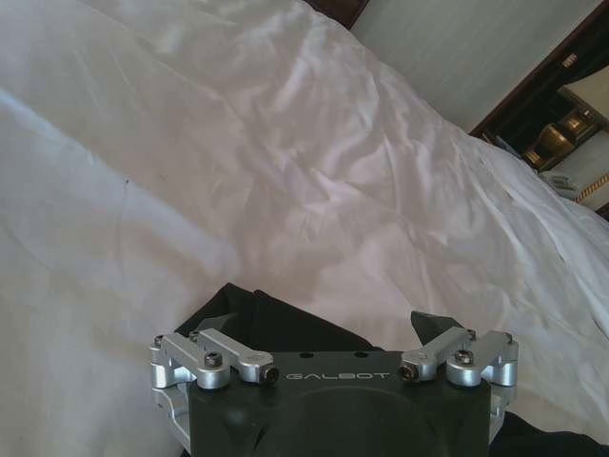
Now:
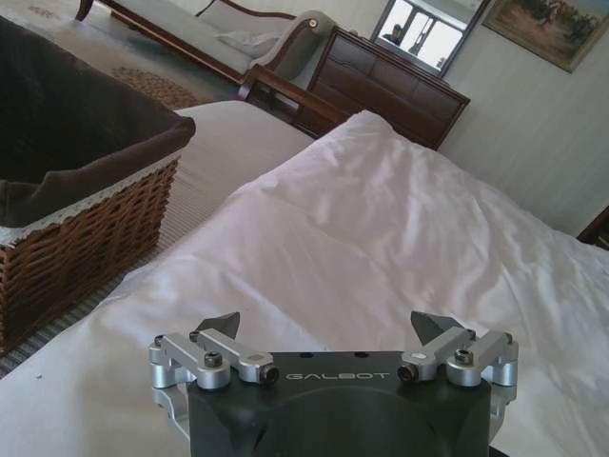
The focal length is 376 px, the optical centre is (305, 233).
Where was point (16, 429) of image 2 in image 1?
out of view
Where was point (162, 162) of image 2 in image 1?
out of view
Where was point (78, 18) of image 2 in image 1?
out of view
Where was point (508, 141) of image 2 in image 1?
[418, 32]
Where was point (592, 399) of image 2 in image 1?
[441, 253]
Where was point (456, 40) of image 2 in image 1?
out of view
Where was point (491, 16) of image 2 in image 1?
out of view
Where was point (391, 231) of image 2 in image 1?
[264, 85]
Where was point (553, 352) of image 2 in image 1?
[416, 215]
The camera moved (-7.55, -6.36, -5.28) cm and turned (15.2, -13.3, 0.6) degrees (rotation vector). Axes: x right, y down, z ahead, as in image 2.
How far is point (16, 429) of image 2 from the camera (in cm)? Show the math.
Match in image 1: out of view, so can't triangulate
Depth by eye ≈ 17.2 cm
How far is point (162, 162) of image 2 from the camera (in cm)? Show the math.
Match in image 1: out of view, so can't triangulate
Depth by eye ≈ 46.1 cm
